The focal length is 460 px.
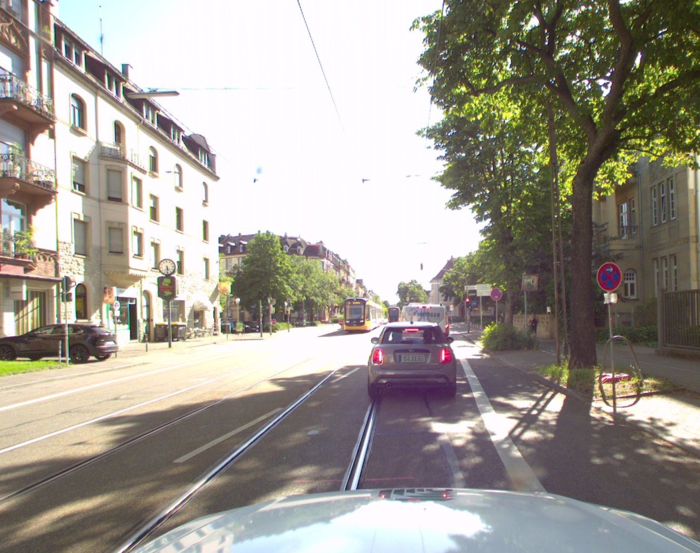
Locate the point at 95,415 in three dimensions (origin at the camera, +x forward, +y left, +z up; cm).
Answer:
(807, 416, -233)

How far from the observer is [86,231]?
92.9 ft

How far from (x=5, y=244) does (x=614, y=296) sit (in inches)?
1241

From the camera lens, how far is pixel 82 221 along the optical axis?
1101 inches

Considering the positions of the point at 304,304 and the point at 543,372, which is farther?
the point at 304,304

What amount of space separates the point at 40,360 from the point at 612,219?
96.7 ft

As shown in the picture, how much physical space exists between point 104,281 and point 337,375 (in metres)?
22.2

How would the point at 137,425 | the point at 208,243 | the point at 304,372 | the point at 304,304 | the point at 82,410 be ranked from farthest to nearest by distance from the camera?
1. the point at 304,304
2. the point at 208,243
3. the point at 304,372
4. the point at 82,410
5. the point at 137,425

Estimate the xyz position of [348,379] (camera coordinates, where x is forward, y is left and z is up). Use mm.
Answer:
(11201, -35, -2538)

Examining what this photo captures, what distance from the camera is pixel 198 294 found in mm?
41922

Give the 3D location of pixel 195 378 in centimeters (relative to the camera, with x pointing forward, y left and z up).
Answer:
(1303, 412, -280)

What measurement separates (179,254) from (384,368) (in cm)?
3458

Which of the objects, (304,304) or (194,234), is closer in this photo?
(194,234)

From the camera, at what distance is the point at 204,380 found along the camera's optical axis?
40.2ft

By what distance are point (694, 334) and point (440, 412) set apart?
10.2 meters

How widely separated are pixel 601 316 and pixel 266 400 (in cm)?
2346

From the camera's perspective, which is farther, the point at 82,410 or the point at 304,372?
the point at 304,372

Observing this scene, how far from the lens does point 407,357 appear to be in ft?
27.3

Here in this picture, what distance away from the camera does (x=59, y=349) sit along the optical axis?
59.3ft

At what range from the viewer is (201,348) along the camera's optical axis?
29.9 meters

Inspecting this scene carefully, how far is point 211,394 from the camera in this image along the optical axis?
9945 mm

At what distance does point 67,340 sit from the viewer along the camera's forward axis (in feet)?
59.3

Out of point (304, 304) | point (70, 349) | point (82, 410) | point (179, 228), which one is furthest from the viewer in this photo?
point (304, 304)
